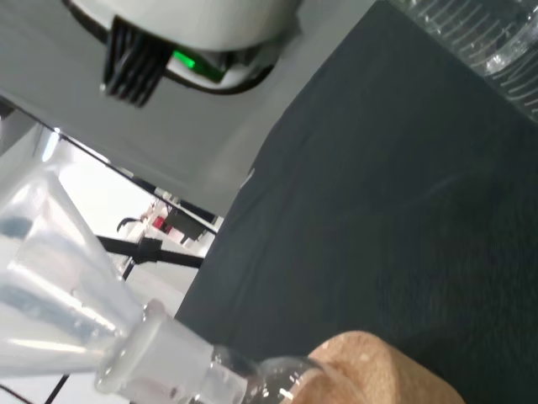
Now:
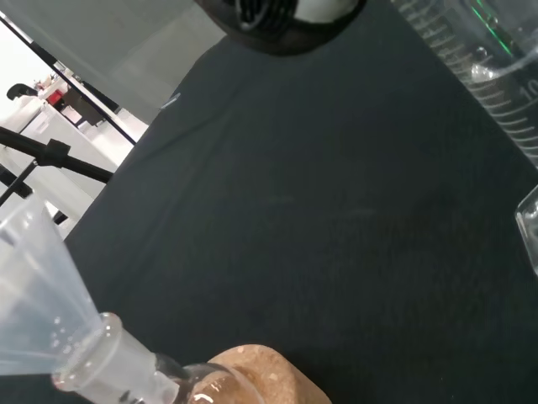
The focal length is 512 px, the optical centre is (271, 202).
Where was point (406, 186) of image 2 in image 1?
[488, 135]
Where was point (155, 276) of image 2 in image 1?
[247, 329]
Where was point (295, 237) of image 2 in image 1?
[378, 236]
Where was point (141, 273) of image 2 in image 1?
[234, 331]
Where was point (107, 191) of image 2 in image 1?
[200, 273]
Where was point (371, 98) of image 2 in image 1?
[431, 82]
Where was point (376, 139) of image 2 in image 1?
[444, 111]
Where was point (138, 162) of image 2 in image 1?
[224, 237]
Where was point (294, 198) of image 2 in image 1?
[370, 201]
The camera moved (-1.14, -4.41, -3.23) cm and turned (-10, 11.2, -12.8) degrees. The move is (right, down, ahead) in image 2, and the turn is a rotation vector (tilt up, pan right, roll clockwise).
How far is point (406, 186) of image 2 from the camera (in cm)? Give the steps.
Same point in image 1: (488, 135)
Lens distortion: small
With the camera's turn undone = (488, 135) rotated by (10, -11.2, 12.8) degrees = (401, 87)
Shift in y = 87 - 186 = -99 px
Pixels from centre = 87 - 202 = -115 px
Depth = (focal length * move down - pixels from centre * move ahead) / shift = (512 * (-4.41) - (-115) * (-3.23)) / (-99) = (-2257.92 - 371.45) / (-99) = -2629.37 / (-99) = 26.6 cm
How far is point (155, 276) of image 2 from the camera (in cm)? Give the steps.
Same point in image 1: (247, 329)
Lens distortion: small
With the camera's turn undone = (247, 329) rotated by (10, -11.2, 12.8) degrees = (129, 221)
Shift in y = 221 - 276 = -55 px
Pixels from centre = 221 - 202 = 19 px
Depth = (focal length * move down - pixels from centre * move ahead) / shift = (512 * (-4.41) - 19 * (-3.23)) / (-55) = (-2257.92 - (-61.37)) / (-55) = -2196.55 / (-55) = 39.9 cm
